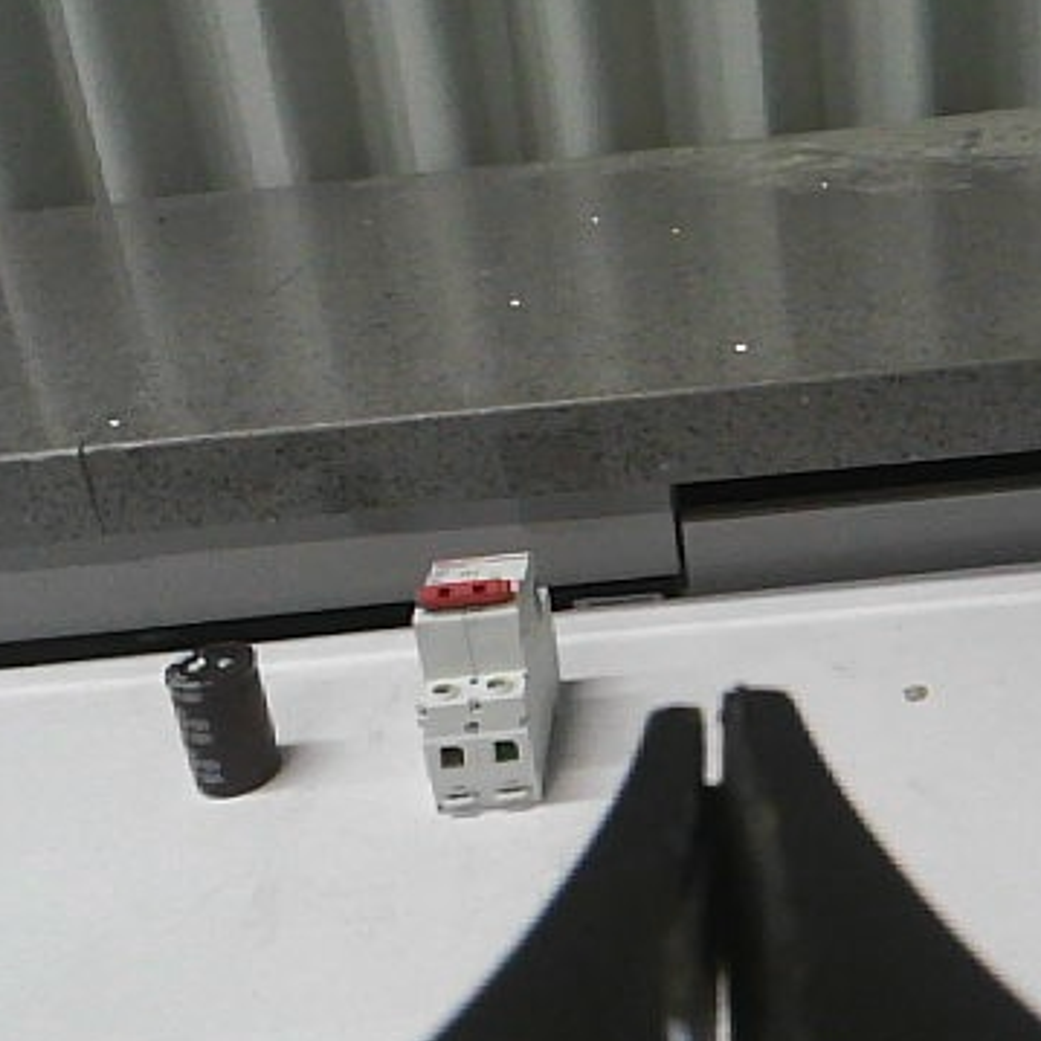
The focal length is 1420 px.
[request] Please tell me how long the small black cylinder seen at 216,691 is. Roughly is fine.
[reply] approx. 5 cm
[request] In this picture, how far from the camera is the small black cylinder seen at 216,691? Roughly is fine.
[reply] approx. 48 cm
